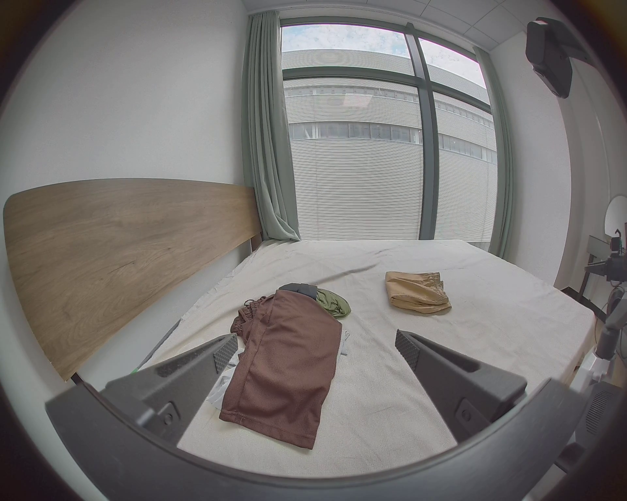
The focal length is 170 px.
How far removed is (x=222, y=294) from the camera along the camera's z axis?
2.084 feet

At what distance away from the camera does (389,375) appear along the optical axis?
1.024 feet

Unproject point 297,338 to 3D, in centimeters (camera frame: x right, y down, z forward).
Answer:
(-4.0, 21.1, 38.0)

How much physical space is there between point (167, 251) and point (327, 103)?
65.74 inches

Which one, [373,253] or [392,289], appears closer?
[392,289]

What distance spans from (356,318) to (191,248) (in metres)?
0.683

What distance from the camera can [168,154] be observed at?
18.73 inches

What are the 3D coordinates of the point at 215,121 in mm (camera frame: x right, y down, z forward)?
(-578, -759, 753)

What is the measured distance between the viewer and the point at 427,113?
1134 mm

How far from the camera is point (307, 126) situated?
4.231 ft

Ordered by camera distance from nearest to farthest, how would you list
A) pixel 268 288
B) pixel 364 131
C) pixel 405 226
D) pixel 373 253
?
1. pixel 268 288
2. pixel 373 253
3. pixel 364 131
4. pixel 405 226

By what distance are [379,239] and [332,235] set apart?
42.7 centimetres

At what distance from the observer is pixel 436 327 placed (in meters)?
0.430

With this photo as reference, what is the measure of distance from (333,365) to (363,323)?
0.630 ft

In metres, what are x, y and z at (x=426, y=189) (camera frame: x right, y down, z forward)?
(1.094, -0.602, 1.397)

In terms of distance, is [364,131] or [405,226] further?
[405,226]

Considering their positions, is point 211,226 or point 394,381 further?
point 211,226

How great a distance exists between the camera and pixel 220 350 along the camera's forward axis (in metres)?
0.072

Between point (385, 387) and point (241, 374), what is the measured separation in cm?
30.4

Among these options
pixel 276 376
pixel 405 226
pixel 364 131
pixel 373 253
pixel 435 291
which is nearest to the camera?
pixel 276 376

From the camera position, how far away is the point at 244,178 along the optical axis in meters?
1.203

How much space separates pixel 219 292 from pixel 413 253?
3.928ft

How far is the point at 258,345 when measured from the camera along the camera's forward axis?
34.9cm
